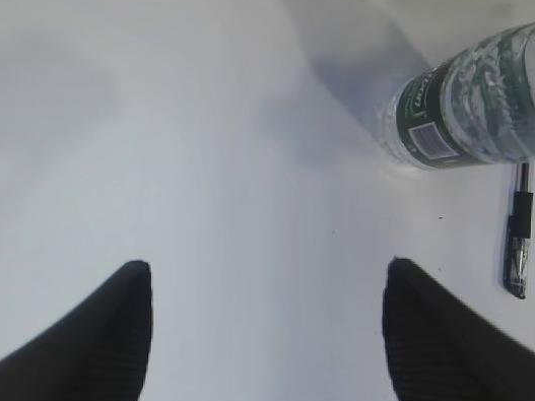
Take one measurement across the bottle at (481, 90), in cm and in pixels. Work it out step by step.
Actual span ≈ 5.5 cm
Edge pixels: (478, 43), (486, 163)
Span in pixels = √((486 - 478)² + (163 - 43)²) = 120 px
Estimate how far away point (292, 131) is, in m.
0.314
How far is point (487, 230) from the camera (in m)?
0.328
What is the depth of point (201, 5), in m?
0.311
